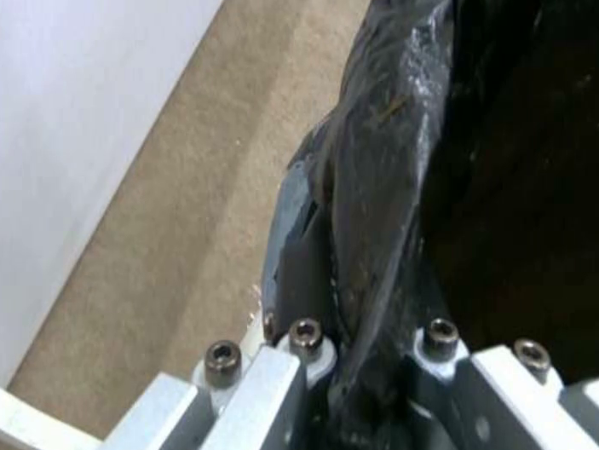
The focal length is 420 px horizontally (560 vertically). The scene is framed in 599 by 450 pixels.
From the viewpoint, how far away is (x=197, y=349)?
0.527 meters

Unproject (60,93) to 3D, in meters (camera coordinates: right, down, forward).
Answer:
(-0.232, -0.096, 0.411)

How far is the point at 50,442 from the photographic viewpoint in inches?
16.06

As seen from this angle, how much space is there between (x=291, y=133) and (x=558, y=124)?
0.551m

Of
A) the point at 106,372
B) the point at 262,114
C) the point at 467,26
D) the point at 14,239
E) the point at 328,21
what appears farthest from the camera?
the point at 328,21

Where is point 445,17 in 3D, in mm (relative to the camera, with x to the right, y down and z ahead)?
(40, -43, 114)

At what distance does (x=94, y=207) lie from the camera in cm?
53.0

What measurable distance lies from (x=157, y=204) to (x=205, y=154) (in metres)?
0.098

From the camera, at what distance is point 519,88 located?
0.167 metres

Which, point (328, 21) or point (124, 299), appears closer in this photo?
point (124, 299)

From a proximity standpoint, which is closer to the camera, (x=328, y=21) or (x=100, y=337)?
(x=100, y=337)

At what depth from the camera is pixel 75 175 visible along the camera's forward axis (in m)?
0.471

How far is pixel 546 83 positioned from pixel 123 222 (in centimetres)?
53.1

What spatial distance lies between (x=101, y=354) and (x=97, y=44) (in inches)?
10.42

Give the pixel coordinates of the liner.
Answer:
[377,273]

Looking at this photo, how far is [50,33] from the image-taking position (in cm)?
37.6

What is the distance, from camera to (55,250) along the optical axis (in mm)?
473

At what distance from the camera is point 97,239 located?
555mm
